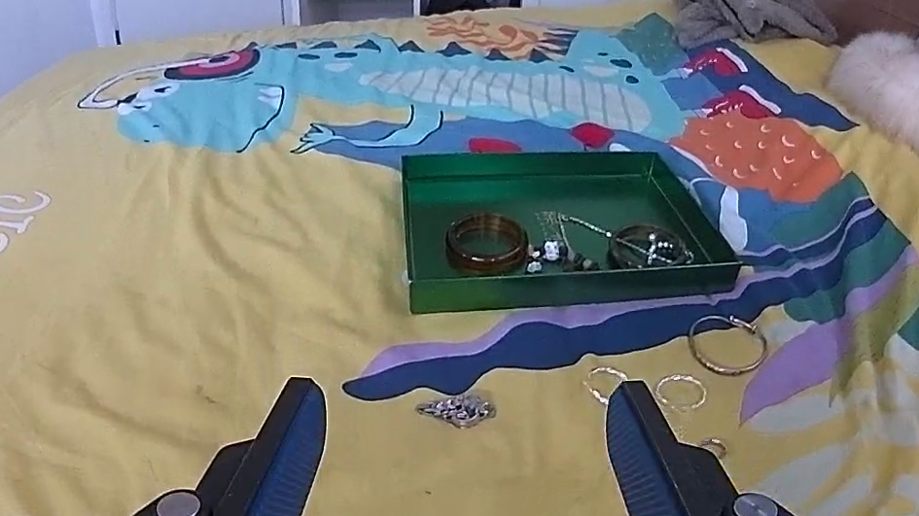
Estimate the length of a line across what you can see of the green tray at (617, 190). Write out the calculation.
True span ≈ 31.1 cm
Edges: (405, 234), (707, 218)
Apparent span = √((707 − 405)² + (234 − 218)²) = 302 px
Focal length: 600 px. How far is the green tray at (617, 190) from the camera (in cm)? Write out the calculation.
Depth = focal length × true span ÷ apparent span = 600 × 31.1 ÷ 302 = 61.8 cm
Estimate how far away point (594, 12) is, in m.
1.402
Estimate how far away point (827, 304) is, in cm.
48.8
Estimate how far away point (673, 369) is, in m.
0.446
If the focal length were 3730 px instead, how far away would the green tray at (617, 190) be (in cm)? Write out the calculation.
Depth = focal length × true span ÷ apparent span = 3730 × 31.1 ÷ 302 = 384.1 cm
